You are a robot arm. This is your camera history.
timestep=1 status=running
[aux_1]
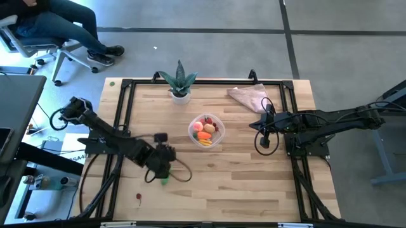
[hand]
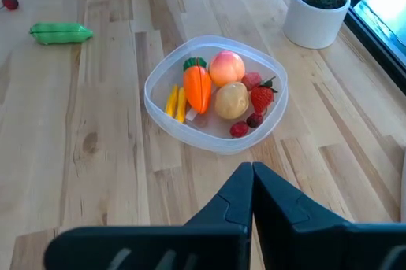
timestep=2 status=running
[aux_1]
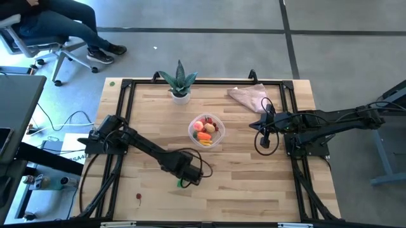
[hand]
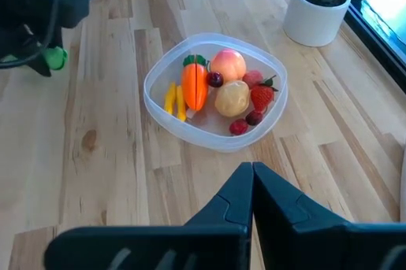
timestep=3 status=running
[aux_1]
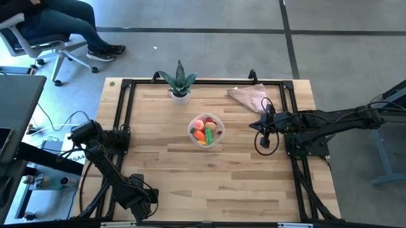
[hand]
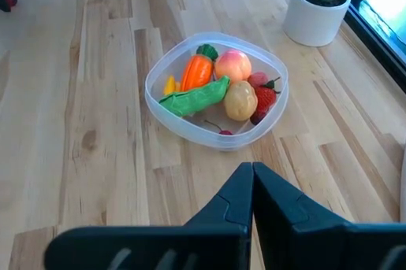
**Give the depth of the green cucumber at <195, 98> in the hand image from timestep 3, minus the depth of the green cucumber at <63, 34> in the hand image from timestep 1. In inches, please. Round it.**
-3 inches

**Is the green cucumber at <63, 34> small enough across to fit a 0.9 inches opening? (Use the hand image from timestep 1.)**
no

